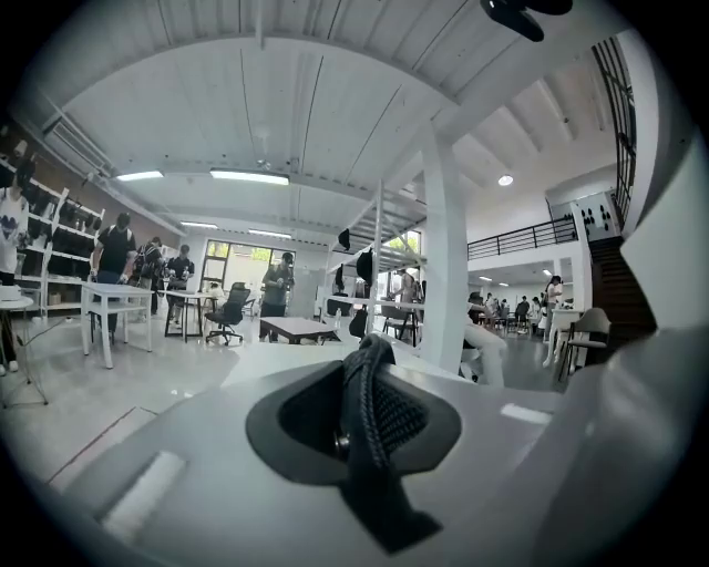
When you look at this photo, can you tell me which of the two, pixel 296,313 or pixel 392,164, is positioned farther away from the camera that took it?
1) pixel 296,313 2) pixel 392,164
1)
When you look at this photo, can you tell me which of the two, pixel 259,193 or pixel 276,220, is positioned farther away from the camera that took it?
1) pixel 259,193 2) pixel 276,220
2)
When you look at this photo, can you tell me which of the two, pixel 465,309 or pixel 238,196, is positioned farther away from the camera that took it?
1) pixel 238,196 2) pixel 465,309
1)
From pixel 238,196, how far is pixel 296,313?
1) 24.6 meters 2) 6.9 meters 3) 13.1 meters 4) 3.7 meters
4)
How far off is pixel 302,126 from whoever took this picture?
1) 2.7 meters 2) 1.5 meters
2)
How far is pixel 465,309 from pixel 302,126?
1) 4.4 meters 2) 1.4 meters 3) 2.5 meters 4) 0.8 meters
3)
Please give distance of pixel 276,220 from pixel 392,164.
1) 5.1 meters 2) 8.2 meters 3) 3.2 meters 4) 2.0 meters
3)
